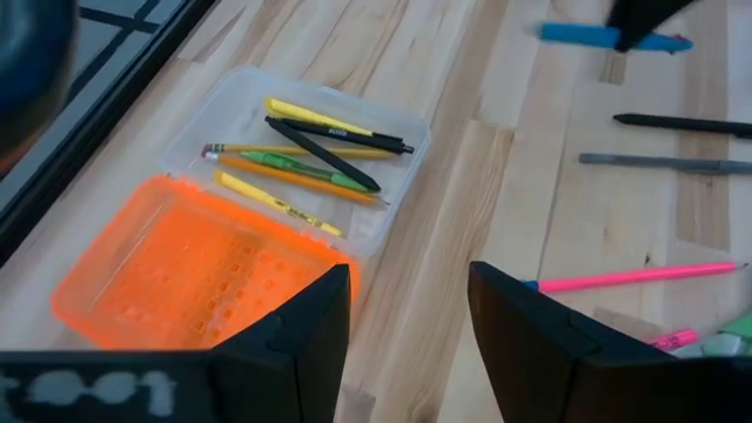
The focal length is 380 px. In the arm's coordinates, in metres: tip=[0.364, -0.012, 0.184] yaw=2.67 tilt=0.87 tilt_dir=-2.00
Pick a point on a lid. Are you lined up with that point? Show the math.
Lid: at (176, 270)
Spot straight below the gripper: (407, 372)
Offset right in the picture ≈ -0.191 m
Offset up in the picture ≈ 0.081 m
Picture right, in the arm's axes = (cos(yaw), sin(yaw)) = (cos(2.67), sin(2.67)) = (-0.891, 0.454)
Picture up, in the arm's axes = (-sin(yaw), cos(yaw)) = (-0.454, -0.891)
Move = offset right × picture right + offset up × picture up = -0.191 × (-0.891, 0.454) + 0.081 × (-0.454, -0.891) = (0.133, -0.159) m
Goal = tip + move = (0.364, -0.012) + (0.133, -0.159) = (0.497, -0.171) m
Distance to move = √(0.133² + (-0.159)²) = 0.207 m
Lined up (within 0.02 m)? 0.207 ≥ 0.02, so no
